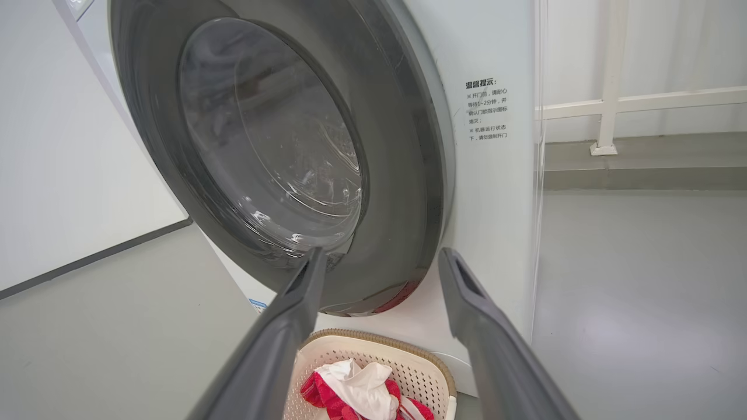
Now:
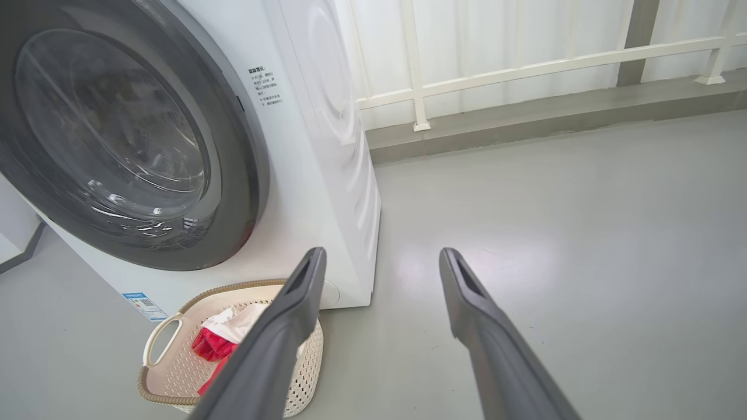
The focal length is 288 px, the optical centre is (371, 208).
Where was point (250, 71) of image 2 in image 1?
[468, 85]
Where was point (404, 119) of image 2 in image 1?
[575, 136]
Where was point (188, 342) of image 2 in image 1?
[298, 382]
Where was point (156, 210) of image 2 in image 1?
[295, 236]
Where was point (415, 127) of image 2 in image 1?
[595, 149]
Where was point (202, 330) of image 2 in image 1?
[313, 374]
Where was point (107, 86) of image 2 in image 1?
[266, 89]
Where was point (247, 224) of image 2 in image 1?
[399, 292]
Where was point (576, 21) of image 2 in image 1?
out of view
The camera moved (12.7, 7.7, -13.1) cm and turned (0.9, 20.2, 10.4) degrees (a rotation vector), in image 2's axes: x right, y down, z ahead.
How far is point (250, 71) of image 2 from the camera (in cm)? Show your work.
In image 1: (468, 85)
Lens distortion: small
Corrected for the turn = (468, 85) rotated by (-0.9, -20.2, -10.4) degrees = (341, 89)
Shift in x = 341 − 250 = 91 px
Pixels from centre = 341 − 371 = -30 px
Depth = (focal length × move right − pixels from centre × move ahead) / shift = (288 × 12.7 − (-30) × (-13.1)) / 91 = (3657.6 − 393) / 91 = 3264.6 / 91 = 35.9 cm
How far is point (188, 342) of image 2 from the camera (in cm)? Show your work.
In image 1: (298, 382)
Lens distortion: small
Corrected for the turn = (298, 382) rotated by (-0.9, -20.2, -10.4) degrees = (215, 437)
Shift in y = 437 − 342 = 95 px
Pixels from centre = 437 − 208 = 229 px
Depth = (focal length × move down − pixels from centre × move ahead) / shift = (288 × 7.7 − 229 × (-13.1)) / 95 = (2217.6 − (-2999.9)) / 95 = 5217.5 / 95 = 54.9 cm
